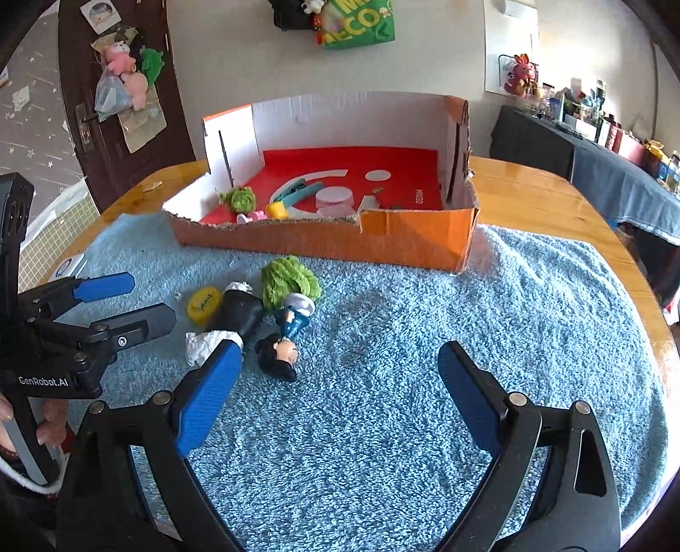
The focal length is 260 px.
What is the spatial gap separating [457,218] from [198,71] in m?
1.712

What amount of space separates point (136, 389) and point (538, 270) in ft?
1.046

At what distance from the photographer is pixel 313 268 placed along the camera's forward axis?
0.199m

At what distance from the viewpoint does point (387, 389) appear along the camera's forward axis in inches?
4.91

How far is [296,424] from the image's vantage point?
0.114m

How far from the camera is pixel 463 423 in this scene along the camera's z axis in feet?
0.340

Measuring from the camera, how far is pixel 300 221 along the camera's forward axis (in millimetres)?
157

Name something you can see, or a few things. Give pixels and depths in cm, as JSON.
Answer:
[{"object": "wooden counter", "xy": [531, 200], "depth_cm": 27.1}, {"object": "shaggy blue towel", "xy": [425, 340], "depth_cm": 14.4}]

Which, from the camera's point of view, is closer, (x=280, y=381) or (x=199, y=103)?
(x=280, y=381)

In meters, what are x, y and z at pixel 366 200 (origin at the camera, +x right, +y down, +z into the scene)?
(0.030, -0.075, 0.267)

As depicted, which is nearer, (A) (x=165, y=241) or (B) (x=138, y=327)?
(B) (x=138, y=327)

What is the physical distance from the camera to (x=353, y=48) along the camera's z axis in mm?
883

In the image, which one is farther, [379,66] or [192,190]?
[379,66]

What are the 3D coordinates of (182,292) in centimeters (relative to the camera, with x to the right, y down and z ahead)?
(-13.0, 1.8, 19.1)

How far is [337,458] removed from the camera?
0.328 feet

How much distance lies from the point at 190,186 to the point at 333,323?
0.722 feet

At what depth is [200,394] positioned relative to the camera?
2.80 inches

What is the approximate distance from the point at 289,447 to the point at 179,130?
5.985ft
